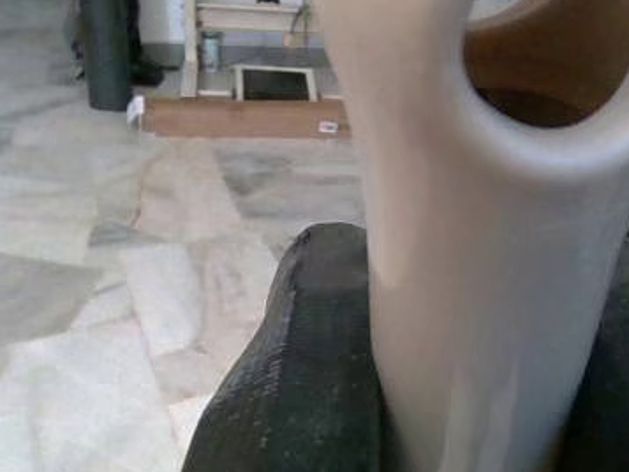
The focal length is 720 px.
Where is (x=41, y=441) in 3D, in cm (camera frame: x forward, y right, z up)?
(112.5, -39.9, -30.3)

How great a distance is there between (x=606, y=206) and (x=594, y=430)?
2.1 centimetres

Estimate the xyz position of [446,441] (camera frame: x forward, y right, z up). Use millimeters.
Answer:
(65, 12, -19)

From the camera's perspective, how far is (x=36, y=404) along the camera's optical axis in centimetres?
118.4

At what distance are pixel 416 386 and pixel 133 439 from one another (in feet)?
3.75

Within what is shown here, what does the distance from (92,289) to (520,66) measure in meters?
1.44

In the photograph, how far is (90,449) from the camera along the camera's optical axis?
3.656ft

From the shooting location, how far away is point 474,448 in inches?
2.55

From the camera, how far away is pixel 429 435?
6.6cm

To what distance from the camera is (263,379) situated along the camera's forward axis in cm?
6.8

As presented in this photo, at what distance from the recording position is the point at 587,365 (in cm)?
6.5

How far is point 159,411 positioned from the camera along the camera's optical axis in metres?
1.18

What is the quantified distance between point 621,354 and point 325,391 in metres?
0.03

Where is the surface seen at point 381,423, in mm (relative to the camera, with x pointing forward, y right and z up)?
(69, 7, -18)

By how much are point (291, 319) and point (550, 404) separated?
26mm

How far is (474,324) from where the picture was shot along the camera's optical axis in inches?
2.22

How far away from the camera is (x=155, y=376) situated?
124.6cm
